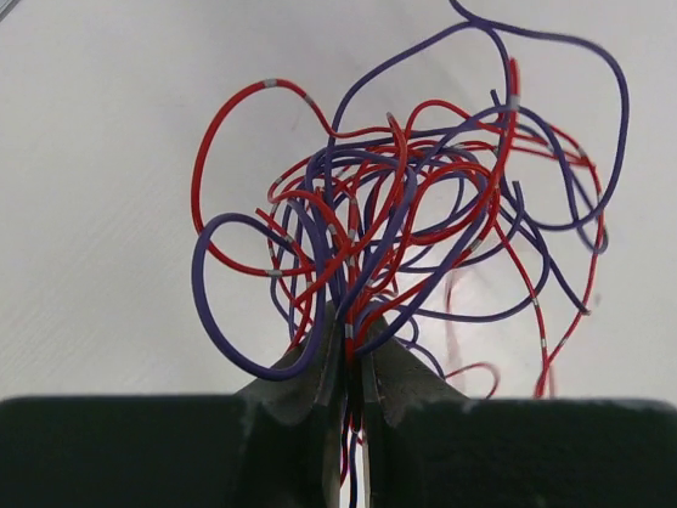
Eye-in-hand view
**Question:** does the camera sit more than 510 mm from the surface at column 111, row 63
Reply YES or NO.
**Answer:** NO

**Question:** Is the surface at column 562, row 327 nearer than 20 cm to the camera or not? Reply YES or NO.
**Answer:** NO

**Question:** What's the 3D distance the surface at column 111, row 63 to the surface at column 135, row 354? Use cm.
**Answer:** Around 14.2 cm.

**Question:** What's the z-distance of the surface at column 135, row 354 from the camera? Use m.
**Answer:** Around 0.251 m.

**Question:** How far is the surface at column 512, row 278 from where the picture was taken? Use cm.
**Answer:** It's 24.6 cm away.

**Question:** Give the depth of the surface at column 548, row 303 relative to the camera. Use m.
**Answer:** The surface at column 548, row 303 sits about 0.250 m away.

